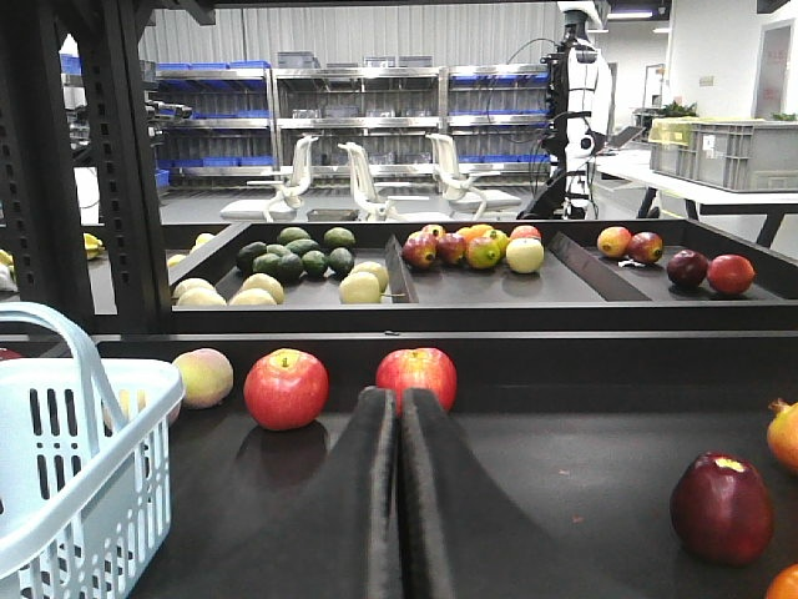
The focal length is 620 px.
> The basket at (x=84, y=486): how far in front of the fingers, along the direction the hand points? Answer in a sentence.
The approach depth from the fingertips to the basket at (x=84, y=486) is about 212 millimeters.
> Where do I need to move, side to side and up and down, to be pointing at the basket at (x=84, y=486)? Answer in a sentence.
For the TCP to aim directly at the basket at (x=84, y=486), the required in-plane correction is 188 millimeters left and 183 millimeters down.
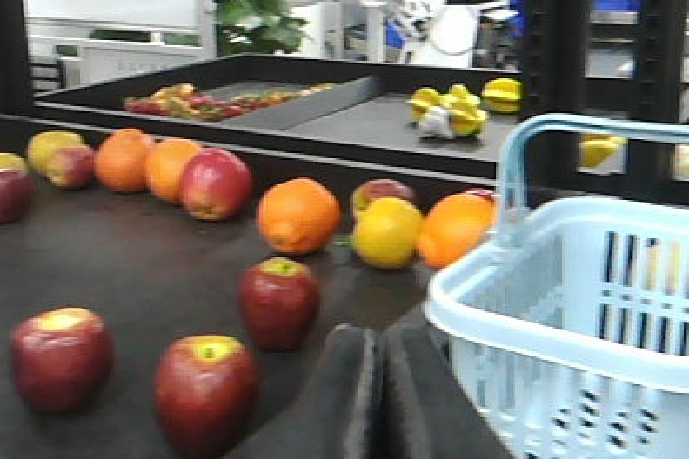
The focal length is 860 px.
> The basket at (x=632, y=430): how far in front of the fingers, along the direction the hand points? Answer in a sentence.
The approach depth from the fingertips to the basket at (x=632, y=430) is about 296 millimeters.
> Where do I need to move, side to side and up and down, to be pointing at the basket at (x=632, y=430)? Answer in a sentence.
For the TCP to aim directly at the basket at (x=632, y=430), the required in-plane correction is 146 millimeters right and 233 millimeters down.
